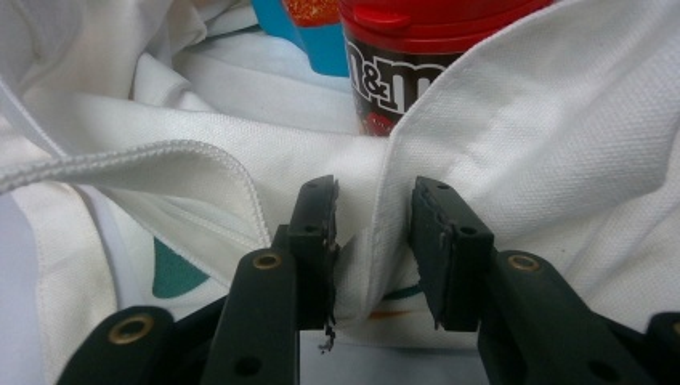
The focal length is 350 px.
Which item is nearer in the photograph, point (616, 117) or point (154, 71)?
point (616, 117)

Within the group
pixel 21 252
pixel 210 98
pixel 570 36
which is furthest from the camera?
pixel 210 98

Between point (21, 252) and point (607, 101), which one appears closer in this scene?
point (607, 101)

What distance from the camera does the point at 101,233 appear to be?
0.152 meters

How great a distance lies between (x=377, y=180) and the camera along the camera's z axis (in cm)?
9.1

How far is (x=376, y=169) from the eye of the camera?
0.100 meters

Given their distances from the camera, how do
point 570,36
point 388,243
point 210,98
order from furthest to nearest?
point 210,98
point 388,243
point 570,36

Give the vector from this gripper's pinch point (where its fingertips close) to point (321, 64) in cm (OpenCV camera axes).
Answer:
(-1.9, -7.7, 8.1)

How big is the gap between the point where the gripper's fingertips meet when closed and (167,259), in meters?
0.084

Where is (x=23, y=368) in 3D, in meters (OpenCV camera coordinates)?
(-0.113, 0.063, 0.125)

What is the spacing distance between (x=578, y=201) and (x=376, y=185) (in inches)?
1.95

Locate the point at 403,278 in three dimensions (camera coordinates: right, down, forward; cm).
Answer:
(1.8, 2.5, 9.9)

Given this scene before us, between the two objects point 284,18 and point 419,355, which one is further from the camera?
point 284,18

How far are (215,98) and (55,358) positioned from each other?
0.460ft

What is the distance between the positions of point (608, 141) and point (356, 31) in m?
0.068

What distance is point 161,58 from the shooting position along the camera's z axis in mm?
184

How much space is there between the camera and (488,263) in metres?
0.068

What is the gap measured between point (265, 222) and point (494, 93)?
63 mm

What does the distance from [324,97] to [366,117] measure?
67mm

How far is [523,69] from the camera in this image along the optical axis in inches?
2.80

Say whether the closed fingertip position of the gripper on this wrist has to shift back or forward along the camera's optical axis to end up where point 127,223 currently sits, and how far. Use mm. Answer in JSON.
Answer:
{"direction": "forward", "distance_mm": 40}

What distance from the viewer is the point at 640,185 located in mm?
78

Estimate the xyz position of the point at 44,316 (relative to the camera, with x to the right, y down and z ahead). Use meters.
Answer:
(-0.115, 0.049, 0.135)

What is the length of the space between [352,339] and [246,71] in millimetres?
168

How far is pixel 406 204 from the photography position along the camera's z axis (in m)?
0.091

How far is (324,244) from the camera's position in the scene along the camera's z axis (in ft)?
0.228

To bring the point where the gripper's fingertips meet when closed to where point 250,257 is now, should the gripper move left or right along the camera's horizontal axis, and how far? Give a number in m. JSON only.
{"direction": "left", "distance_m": 0.026}
